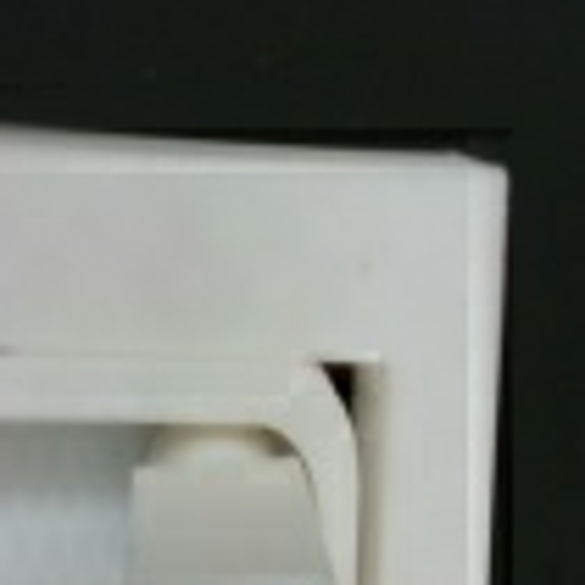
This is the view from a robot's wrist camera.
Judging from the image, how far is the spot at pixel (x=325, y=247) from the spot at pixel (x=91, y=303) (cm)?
About 4.2 centimetres, straight-line.
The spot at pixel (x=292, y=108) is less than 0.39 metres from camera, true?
Yes.
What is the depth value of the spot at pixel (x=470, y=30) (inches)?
7.5 inches from the camera.
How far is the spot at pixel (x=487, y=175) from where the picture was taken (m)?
That's 0.174 metres.
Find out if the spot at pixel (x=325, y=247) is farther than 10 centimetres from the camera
Yes.
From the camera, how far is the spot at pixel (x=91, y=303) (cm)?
Depth: 15.5 centimetres.
